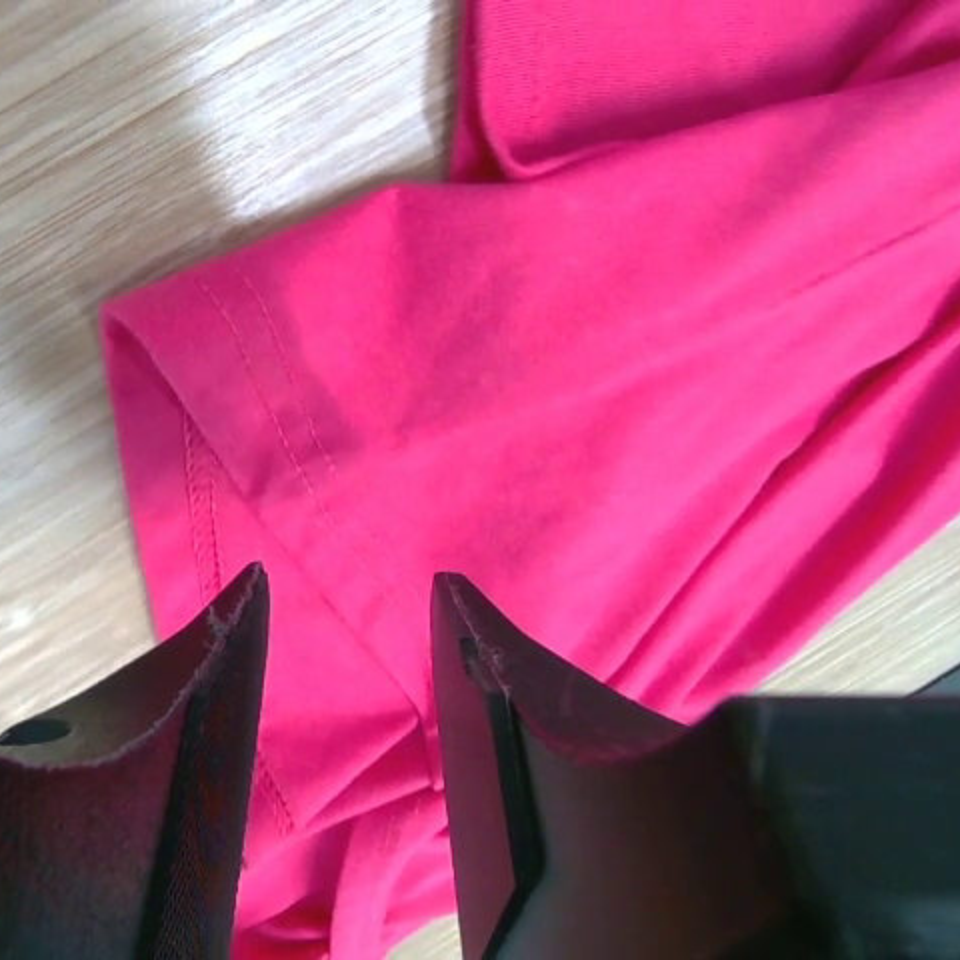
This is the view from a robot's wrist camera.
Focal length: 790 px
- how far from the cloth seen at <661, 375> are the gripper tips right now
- 8.3cm
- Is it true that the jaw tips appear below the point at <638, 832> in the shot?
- no
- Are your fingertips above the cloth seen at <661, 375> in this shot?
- no
